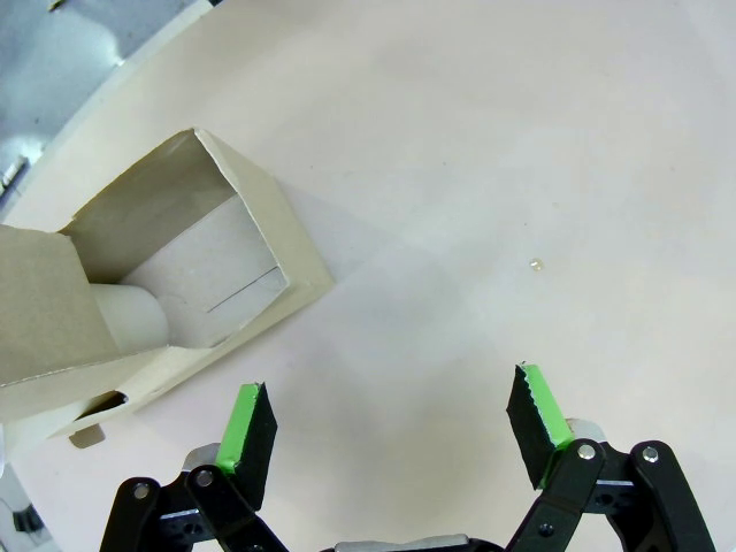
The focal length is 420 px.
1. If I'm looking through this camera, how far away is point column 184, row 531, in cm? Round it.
9
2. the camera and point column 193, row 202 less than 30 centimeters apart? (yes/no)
Yes.
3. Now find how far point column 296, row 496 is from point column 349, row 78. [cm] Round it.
27
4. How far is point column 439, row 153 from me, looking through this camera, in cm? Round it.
24
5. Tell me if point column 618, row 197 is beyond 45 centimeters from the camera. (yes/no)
No.
